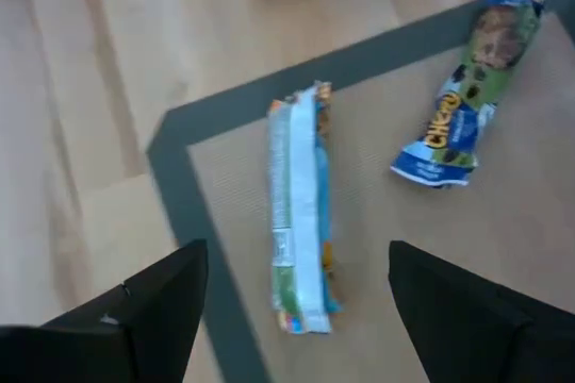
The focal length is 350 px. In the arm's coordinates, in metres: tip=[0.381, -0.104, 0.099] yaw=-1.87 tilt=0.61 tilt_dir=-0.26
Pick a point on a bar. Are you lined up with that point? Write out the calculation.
Bar: at (298, 207)
Where the gripper would land, going straight down: (291, 265)
Error right in the picture ≈ 0.004 m
Error up in the picture ≈ 0.028 m
Picture right, in the arm's axes = (cos(yaw), sin(yaw)) = (cos(-1.87), sin(-1.87)) = (-0.295, -0.956)
Picture up, in the arm's axes = (-sin(yaw), cos(yaw)) = (0.956, -0.295)
Move = error right × picture right + error up × picture up = 0.004 × (-0.295, -0.956) + 0.028 × (0.956, -0.295) = (0.026, -0.012) m
Goal = tip + move = (0.381, -0.104) + (0.026, -0.012) = (0.407, -0.116) m
Distance to move = √(0.026² + (-0.012)²) = 0.029 m
Lined up (within 0.02 m)? 0.029 ≥ 0.02, so no
